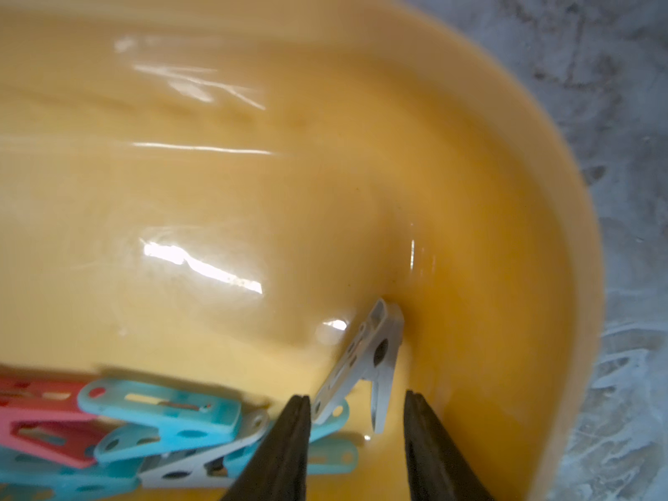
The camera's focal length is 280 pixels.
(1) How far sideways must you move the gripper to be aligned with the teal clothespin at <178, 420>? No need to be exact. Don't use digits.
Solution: Seven centimetres to the left.
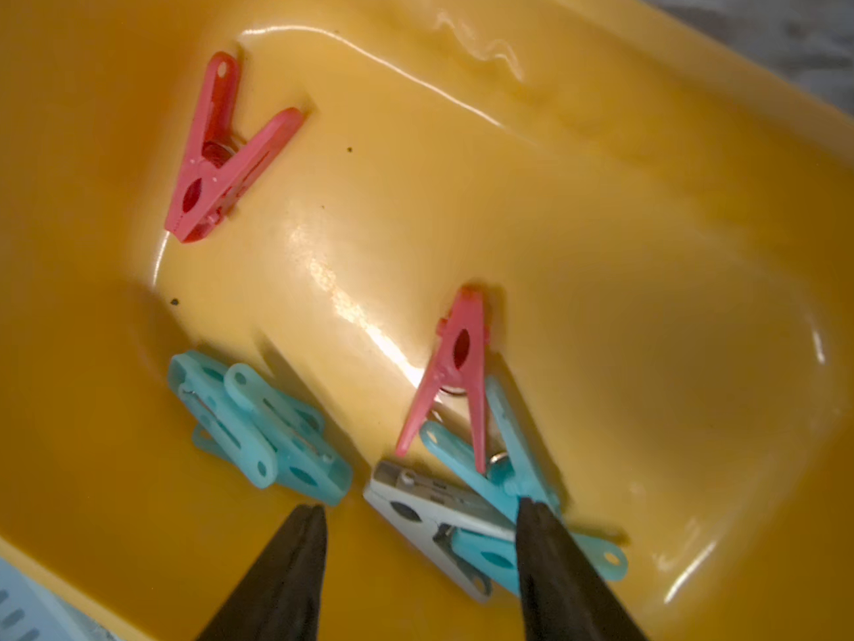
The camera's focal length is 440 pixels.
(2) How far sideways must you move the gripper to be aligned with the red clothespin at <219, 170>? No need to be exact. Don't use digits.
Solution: Six centimetres to the left.
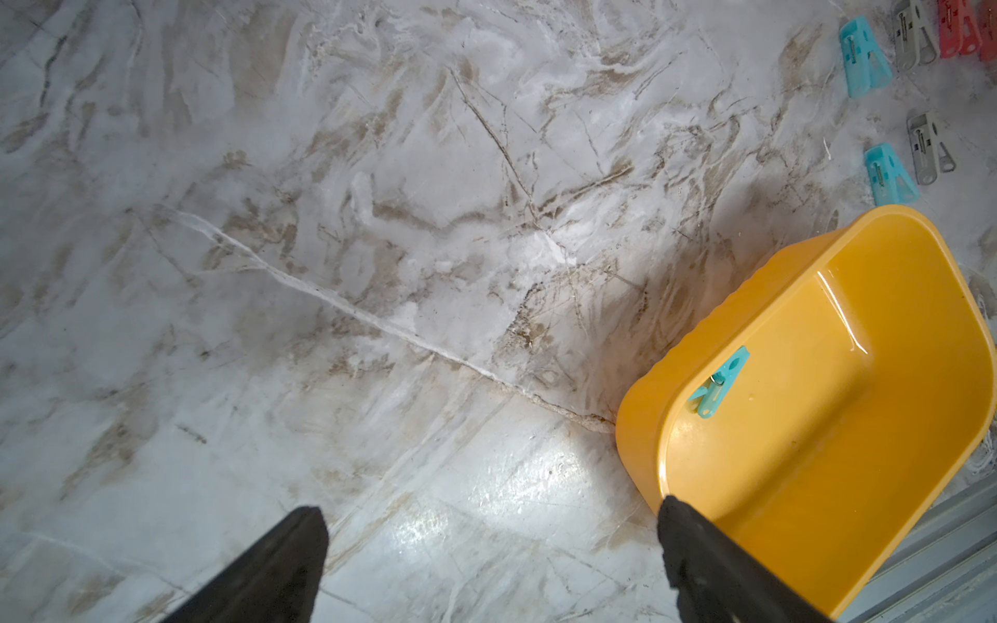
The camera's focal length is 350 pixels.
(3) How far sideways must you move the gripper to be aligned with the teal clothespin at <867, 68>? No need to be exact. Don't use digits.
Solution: Thirty centimetres to the right.
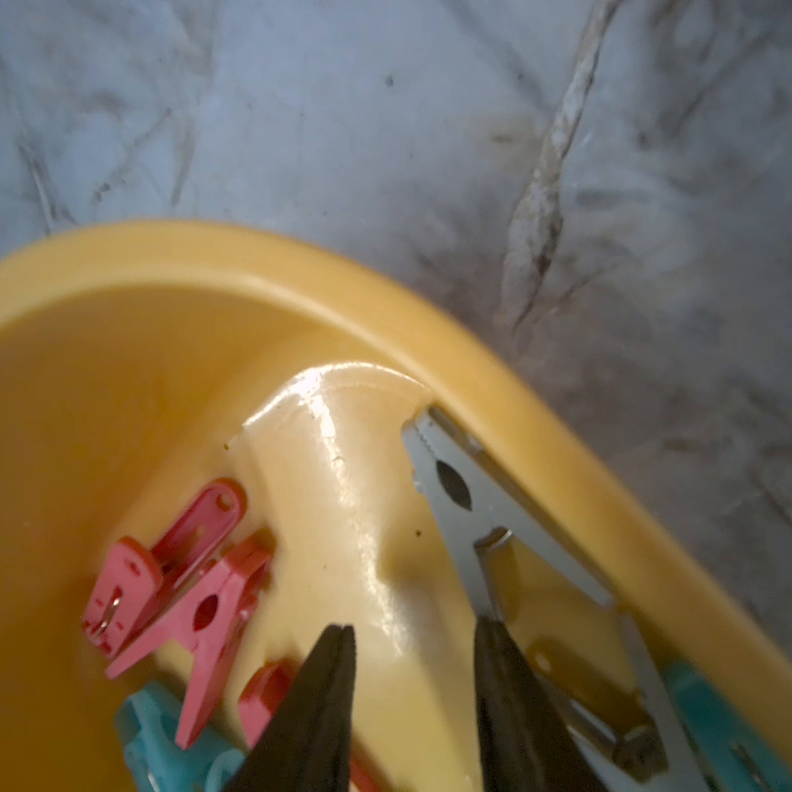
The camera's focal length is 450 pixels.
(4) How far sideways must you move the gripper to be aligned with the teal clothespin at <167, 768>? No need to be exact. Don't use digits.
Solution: Seven centimetres to the left.
